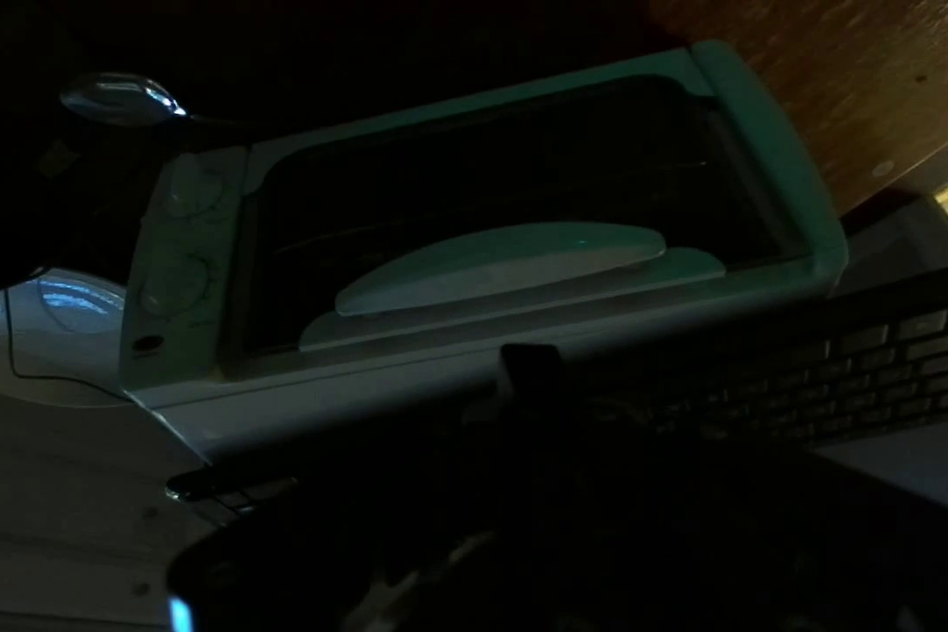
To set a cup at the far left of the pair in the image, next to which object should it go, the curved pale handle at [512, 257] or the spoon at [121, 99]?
the spoon

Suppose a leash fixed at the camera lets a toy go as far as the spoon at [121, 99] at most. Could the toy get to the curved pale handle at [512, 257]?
yes

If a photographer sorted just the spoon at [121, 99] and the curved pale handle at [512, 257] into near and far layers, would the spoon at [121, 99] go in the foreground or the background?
the background

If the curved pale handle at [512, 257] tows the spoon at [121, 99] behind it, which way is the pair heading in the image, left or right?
right

